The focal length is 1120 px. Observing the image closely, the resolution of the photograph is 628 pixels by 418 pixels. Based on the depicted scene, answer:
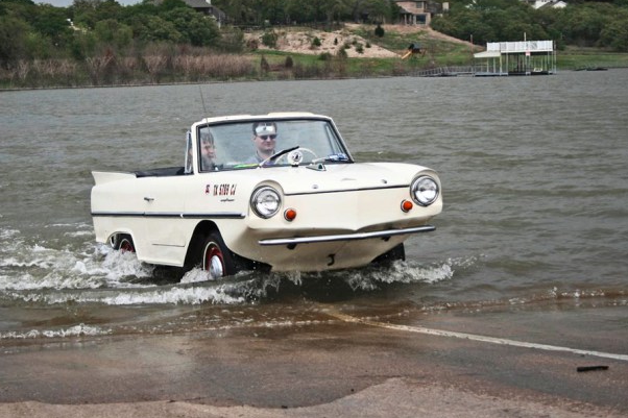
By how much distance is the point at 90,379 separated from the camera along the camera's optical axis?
24.3 ft

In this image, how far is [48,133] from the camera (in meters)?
46.2

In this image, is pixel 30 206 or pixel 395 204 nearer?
pixel 395 204

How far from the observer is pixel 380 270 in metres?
11.4

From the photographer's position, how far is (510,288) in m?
11.7

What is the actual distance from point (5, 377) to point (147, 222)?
14.9 feet

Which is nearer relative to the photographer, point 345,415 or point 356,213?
point 345,415

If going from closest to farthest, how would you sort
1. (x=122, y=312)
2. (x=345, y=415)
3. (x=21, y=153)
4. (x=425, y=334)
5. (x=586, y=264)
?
(x=345, y=415), (x=425, y=334), (x=122, y=312), (x=586, y=264), (x=21, y=153)

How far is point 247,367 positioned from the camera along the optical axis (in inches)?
302

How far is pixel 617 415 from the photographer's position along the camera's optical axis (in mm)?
6188

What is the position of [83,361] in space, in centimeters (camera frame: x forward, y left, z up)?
(814, 167, -111)

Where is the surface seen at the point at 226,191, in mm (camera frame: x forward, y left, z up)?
(10278, 799, 163)

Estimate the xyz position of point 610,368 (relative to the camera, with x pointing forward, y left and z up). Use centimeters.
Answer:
(736, -194, -104)

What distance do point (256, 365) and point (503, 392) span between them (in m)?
1.84

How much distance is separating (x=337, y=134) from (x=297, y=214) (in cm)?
240

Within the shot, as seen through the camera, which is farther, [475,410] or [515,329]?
[515,329]

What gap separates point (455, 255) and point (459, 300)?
122 inches

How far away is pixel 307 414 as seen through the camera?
6.34 m

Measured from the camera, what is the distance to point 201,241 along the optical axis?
11.1m

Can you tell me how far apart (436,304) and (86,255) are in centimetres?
609

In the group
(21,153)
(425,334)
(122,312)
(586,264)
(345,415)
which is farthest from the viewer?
(21,153)

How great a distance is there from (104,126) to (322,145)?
39991 mm

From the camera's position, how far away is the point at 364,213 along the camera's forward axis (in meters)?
10.1
